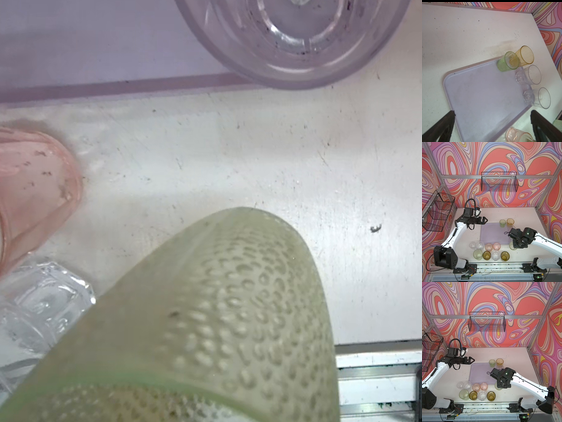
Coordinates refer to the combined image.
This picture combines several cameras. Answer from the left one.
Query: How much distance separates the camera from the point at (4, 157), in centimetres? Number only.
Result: 22.1
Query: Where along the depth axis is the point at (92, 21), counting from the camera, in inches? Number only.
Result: 9.7
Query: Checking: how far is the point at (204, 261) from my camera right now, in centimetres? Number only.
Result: 10.2
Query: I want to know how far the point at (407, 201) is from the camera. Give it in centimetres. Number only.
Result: 22.9
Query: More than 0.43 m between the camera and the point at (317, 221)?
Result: no
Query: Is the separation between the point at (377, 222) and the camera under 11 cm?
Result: no
